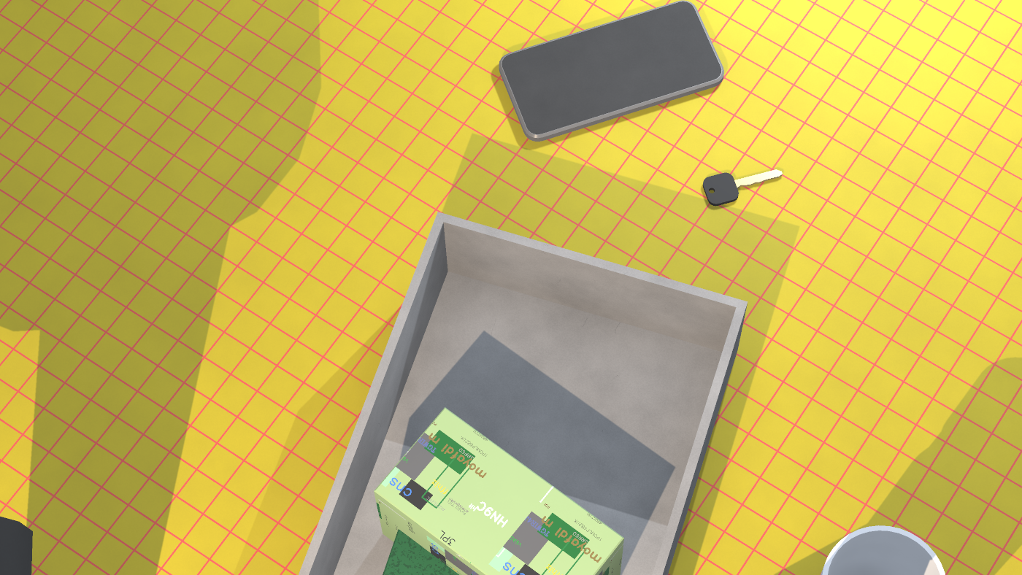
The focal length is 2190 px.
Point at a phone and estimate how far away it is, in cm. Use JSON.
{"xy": [610, 70], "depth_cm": 148.1}
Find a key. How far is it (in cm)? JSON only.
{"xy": [730, 185], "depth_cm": 144.9}
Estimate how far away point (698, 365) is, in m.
1.40
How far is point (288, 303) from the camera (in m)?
1.42
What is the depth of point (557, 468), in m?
1.37
